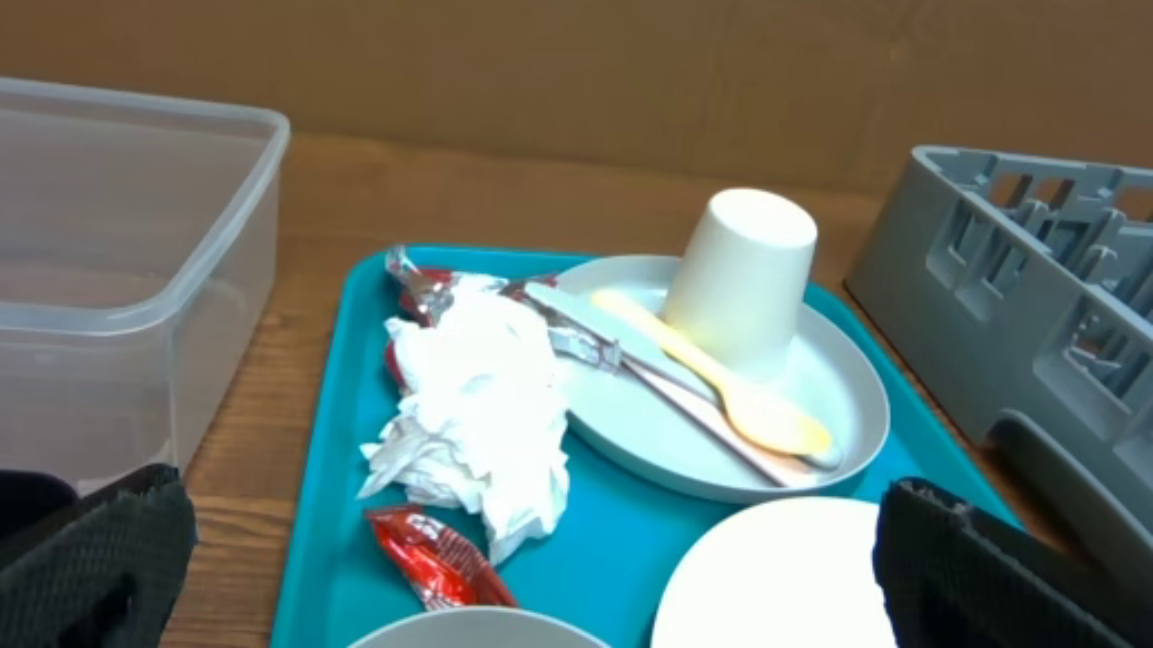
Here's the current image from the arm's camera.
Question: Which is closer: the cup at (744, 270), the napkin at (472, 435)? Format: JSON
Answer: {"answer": "napkin"}

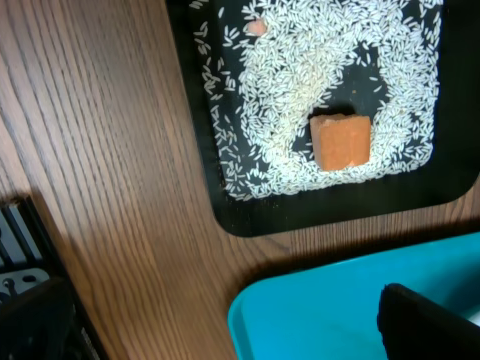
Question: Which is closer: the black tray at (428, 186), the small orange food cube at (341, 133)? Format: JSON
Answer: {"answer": "small orange food cube"}

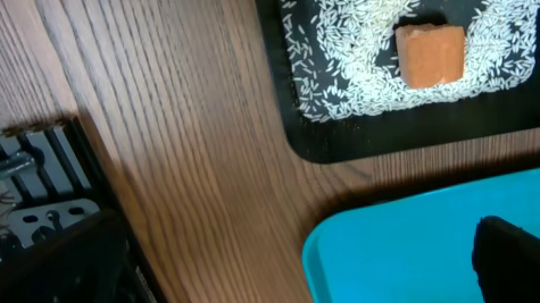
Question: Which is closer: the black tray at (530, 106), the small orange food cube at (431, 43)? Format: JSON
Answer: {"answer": "small orange food cube"}

